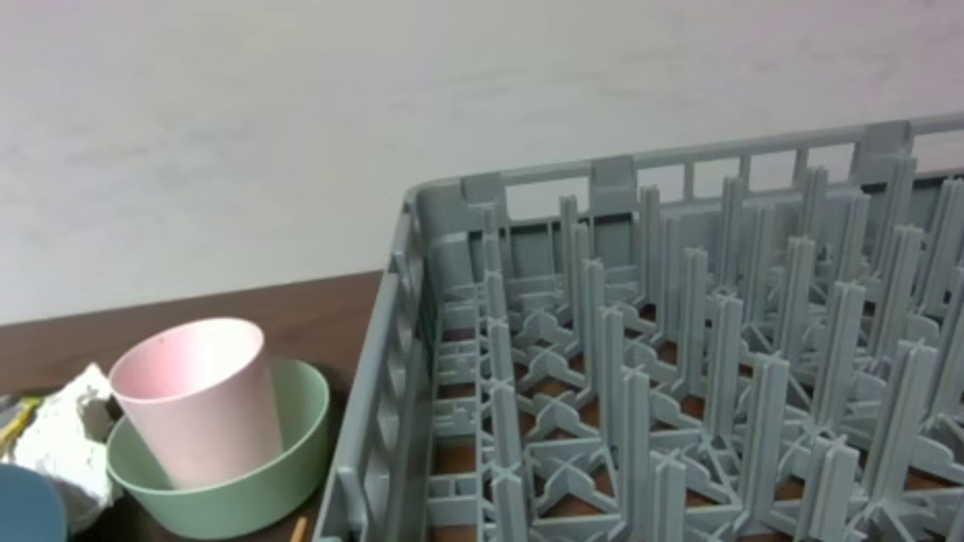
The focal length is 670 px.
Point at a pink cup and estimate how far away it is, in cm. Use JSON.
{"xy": [218, 350], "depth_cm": 35.1}
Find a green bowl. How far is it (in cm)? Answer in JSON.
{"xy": [222, 512], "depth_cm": 31.8}
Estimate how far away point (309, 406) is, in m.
0.378
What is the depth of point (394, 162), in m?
0.576
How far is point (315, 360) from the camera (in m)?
0.496
